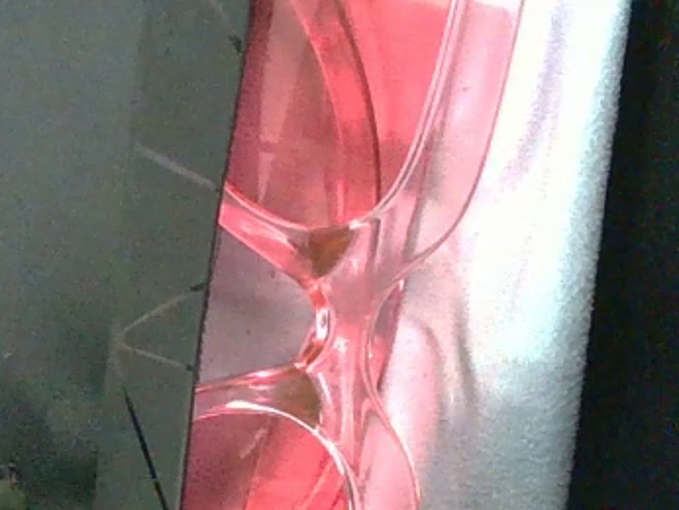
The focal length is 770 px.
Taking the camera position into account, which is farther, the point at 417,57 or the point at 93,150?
the point at 93,150

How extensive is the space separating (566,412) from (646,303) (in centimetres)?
2.1

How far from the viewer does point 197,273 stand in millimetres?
96

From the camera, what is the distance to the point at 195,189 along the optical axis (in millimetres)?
98

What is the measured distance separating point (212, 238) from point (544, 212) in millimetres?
50

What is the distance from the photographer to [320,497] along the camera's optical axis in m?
0.111

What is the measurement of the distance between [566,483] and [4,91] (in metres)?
0.119

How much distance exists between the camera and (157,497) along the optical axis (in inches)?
3.78

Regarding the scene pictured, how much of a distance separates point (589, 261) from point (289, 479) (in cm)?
5.5

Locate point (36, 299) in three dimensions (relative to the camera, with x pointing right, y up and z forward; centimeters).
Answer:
(-5.5, -0.8, 14.0)

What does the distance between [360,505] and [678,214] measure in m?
0.064

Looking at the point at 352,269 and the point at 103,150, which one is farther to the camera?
the point at 103,150

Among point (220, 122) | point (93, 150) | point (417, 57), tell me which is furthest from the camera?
point (93, 150)

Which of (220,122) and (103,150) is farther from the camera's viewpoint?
(103,150)

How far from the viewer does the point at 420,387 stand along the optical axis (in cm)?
11.3

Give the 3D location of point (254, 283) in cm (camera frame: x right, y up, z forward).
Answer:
(-1.2, -0.4, 11.2)

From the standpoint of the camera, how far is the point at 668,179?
0.115 m

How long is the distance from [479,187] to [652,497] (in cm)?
5.4

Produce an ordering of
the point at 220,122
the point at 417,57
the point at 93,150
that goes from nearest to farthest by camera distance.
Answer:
the point at 220,122 → the point at 417,57 → the point at 93,150

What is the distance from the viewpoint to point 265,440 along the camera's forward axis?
0.363 feet

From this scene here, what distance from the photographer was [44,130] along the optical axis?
0.141 metres

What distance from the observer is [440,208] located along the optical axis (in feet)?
0.380

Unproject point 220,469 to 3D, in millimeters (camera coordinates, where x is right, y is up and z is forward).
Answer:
(-17, -30, 107)
